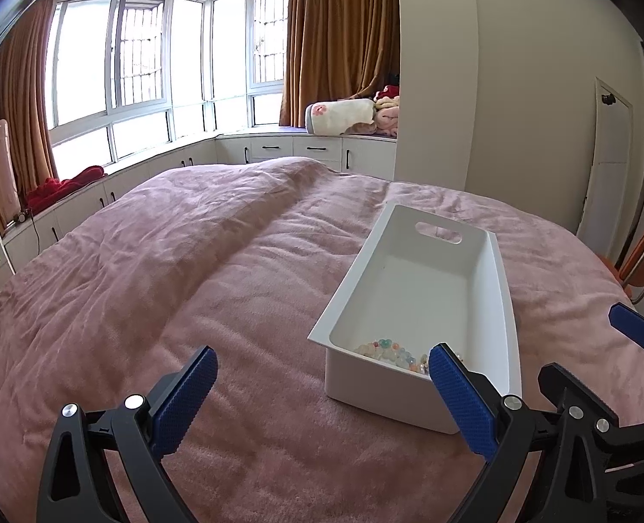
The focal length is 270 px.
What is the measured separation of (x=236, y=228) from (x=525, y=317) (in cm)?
51.8

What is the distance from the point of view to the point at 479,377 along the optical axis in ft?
0.247

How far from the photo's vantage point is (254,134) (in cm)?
176.7

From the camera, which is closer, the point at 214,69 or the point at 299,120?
the point at 299,120

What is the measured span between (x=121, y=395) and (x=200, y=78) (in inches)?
120.06

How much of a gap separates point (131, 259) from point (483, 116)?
146.7cm

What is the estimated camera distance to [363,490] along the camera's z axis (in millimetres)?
165

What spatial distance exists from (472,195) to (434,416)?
74.0 cm

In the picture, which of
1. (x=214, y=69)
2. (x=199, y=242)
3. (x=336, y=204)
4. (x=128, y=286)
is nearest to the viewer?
(x=128, y=286)

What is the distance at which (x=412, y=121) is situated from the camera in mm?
1102

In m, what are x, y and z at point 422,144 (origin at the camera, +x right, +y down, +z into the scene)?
(0.491, -0.581, 1.144)

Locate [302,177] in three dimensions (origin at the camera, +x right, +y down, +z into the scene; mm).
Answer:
(-54, -236, 714)

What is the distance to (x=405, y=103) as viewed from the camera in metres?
1.061

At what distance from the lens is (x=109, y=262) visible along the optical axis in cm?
43.5

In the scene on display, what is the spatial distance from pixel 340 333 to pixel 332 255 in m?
0.235

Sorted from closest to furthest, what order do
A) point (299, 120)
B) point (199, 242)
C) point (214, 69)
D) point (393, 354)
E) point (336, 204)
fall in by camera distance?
point (393, 354), point (199, 242), point (336, 204), point (299, 120), point (214, 69)

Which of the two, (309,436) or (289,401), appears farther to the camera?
(289,401)

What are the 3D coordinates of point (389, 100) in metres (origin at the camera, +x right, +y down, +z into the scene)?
(0.429, -1.035, 1.426)

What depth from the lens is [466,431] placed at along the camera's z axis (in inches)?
2.62

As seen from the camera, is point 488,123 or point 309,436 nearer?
point 309,436

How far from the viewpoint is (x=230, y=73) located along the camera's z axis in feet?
6.900

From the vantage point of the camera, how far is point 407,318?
0.338 m

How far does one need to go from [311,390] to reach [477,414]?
0.700 feet
